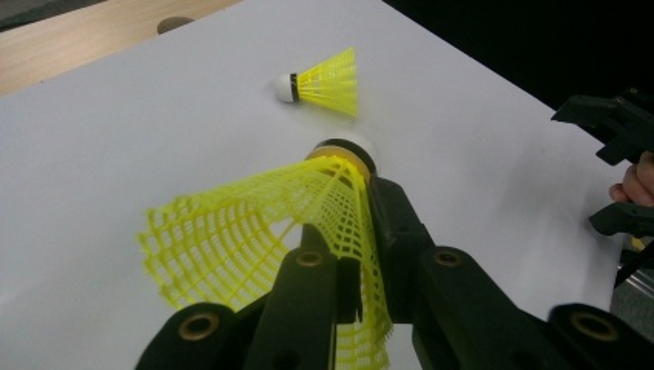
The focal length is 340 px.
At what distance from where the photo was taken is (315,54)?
38.4 cm

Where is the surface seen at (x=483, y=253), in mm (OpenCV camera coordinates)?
(138, 61, 295)

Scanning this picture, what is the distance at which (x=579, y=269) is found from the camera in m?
0.309

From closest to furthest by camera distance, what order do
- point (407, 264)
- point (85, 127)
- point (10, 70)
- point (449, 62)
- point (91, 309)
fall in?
point (407, 264), point (91, 309), point (85, 127), point (10, 70), point (449, 62)

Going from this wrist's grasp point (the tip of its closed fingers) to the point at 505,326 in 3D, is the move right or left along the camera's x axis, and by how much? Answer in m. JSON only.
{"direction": "right", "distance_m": 0.017}

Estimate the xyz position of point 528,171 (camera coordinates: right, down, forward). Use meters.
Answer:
(0.217, -0.014, 0.360)

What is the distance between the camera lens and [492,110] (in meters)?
0.402

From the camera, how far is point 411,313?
0.252ft

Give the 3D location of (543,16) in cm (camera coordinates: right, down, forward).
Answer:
(34.8, -27.3, 53.5)

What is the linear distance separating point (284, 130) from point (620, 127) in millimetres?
280

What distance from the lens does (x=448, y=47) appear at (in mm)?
451

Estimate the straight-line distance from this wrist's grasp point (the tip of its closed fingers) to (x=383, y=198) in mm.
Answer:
21

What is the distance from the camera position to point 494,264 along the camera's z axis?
11.48 inches

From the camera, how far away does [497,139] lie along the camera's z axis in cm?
37.7

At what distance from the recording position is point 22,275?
21.1cm

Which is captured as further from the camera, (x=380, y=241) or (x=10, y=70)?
(x=10, y=70)

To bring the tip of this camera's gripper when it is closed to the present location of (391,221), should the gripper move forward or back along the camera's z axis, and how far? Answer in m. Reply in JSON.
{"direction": "back", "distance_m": 0.033}

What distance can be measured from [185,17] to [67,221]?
0.282m

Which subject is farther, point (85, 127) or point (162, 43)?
point (162, 43)

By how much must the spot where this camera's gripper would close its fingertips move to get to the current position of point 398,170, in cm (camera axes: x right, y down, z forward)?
(5.9, -2.2, 21.0)

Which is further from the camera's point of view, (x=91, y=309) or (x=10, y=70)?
(x=10, y=70)

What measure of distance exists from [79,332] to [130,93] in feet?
0.655

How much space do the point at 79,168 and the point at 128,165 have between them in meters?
0.034

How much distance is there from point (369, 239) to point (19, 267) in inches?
9.67

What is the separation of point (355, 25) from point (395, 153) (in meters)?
0.202

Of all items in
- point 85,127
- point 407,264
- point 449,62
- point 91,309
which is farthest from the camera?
point 449,62

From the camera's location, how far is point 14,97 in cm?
27.1
